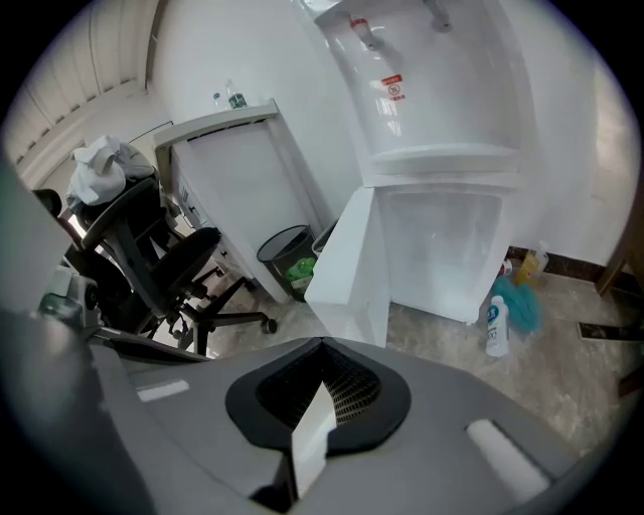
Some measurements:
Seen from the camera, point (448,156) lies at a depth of 14 centimeters.
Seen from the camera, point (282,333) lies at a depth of 54 centimeters.
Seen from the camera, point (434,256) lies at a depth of 28 centimeters.
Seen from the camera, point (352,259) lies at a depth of 14 centimeters.
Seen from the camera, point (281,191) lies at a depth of 64 centimeters.
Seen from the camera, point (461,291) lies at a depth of 27 centimeters.
